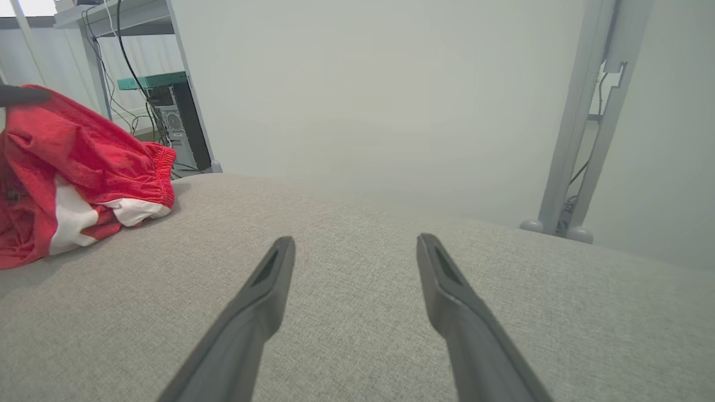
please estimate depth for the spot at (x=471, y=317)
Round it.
That's 7 centimetres.

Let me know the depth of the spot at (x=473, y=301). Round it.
About 7 centimetres from the camera.

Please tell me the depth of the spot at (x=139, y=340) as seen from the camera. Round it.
The depth is 18 centimetres.

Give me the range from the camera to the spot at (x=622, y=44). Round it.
Close to 41 centimetres.

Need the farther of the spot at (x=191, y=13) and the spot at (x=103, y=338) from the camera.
The spot at (x=191, y=13) is deeper.

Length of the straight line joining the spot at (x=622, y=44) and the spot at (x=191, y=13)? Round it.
roughly 92 centimetres

